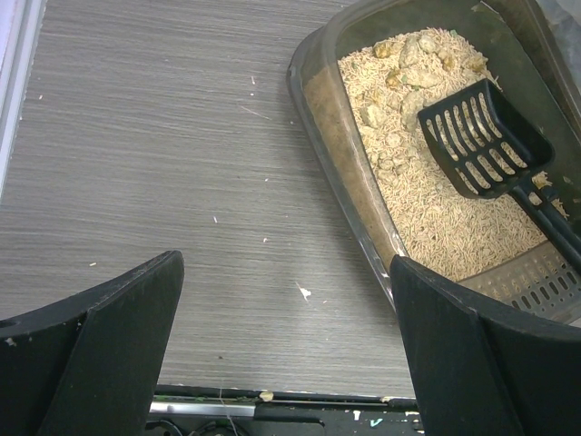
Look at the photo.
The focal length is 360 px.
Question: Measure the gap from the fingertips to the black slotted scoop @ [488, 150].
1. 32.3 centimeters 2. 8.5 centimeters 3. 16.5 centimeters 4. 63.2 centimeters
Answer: 1

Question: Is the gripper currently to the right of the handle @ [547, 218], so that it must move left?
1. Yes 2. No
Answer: 2

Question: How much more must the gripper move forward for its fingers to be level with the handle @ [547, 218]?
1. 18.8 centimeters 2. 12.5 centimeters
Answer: 2

